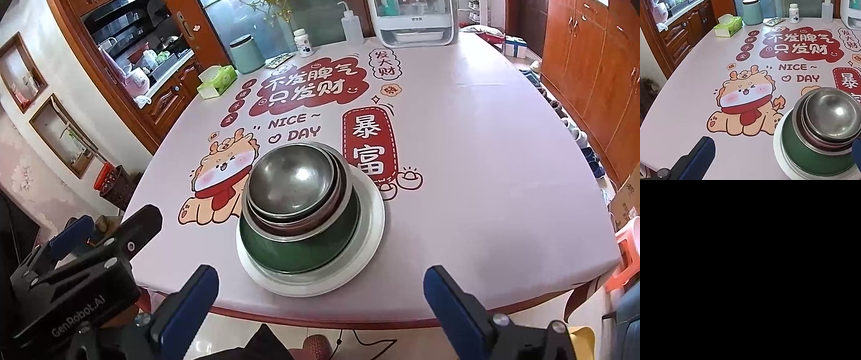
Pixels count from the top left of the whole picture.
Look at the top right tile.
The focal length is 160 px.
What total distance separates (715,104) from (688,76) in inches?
8.68

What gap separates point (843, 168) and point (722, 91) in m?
0.402

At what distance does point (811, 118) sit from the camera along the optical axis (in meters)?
0.265

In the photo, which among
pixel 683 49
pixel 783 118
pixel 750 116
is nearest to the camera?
pixel 783 118

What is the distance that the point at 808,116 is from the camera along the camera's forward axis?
0.269 m

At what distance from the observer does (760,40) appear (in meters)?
0.706

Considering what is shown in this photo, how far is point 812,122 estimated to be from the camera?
0.854 ft

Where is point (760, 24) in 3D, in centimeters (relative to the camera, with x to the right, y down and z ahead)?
(4.8, -36.2, 85.1)

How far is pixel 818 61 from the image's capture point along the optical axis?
0.527 meters

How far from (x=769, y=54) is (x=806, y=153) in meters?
0.428

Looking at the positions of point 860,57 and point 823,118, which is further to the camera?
point 860,57

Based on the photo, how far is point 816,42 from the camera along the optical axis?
61.6 cm

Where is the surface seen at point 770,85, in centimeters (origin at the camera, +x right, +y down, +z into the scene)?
(6.0, -1.4, 49.0)

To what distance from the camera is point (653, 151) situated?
406 mm

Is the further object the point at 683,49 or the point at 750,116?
the point at 683,49

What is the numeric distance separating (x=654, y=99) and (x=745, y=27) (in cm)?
126.5

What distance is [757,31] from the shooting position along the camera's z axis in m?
0.790
